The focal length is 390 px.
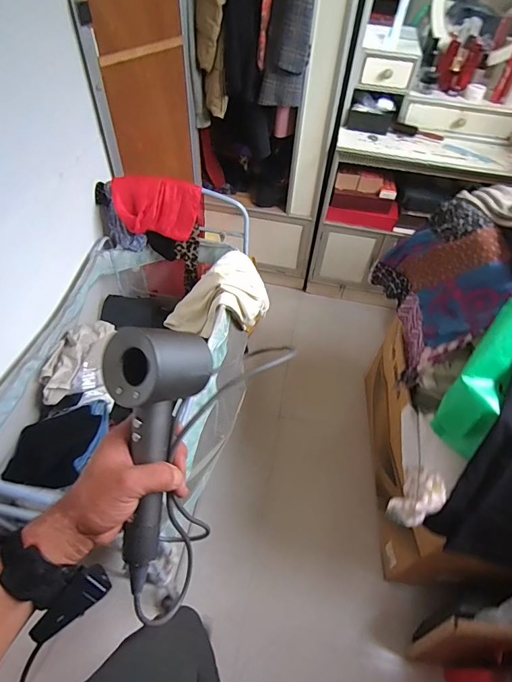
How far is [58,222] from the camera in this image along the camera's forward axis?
1387mm

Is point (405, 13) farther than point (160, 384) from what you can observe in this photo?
Yes

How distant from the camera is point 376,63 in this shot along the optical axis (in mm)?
1625

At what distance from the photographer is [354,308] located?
2.27 metres

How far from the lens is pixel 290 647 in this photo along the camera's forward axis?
1321 millimetres

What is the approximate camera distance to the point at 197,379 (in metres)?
0.42

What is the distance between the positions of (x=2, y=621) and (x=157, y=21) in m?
1.74

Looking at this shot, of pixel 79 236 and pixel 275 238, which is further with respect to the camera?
pixel 275 238

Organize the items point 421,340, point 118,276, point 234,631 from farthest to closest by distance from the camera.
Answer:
point 118,276 > point 234,631 > point 421,340

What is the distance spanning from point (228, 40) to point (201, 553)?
74.89 inches

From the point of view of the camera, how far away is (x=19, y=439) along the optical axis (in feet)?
4.03

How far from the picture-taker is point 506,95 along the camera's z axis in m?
1.67

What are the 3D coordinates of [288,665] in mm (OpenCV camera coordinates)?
(107, 1088, 1298)

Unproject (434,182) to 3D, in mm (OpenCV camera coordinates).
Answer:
(874, -774, 1924)

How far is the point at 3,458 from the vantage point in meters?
1.14

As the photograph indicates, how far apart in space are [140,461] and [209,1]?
162.5 cm

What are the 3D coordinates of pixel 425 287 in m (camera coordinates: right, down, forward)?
(0.504, -0.159, 1.167)

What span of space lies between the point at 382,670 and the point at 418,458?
0.85 m

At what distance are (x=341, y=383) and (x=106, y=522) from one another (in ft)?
5.61

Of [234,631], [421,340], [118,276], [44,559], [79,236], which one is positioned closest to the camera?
[44,559]

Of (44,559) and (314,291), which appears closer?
(44,559)

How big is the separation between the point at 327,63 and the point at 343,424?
1.43 m

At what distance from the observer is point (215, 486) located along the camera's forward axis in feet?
5.12
